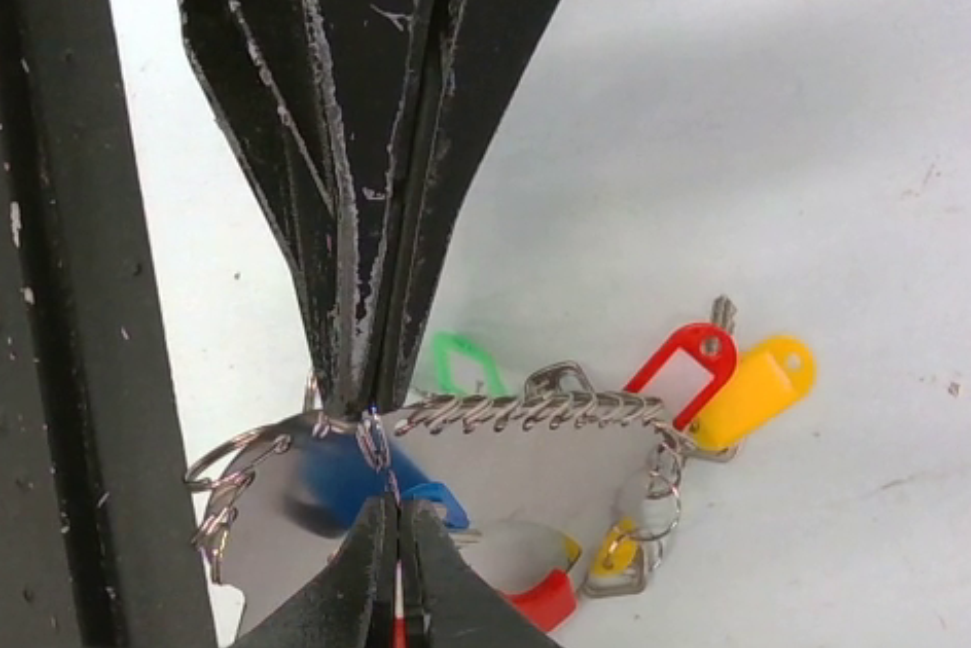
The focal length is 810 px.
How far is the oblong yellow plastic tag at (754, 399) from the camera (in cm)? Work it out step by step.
Physical span ≈ 1.9 cm
Endpoints: (735, 371), (769, 420)
Apparent span = √((769 − 735)² + (420 − 371)²) = 60 px
Distance = focal length × physical span / apparent span = 810 × 1.9 / 60 = 25.6 cm
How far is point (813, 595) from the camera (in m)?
0.253
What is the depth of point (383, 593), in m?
0.098
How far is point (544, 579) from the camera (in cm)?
23.5
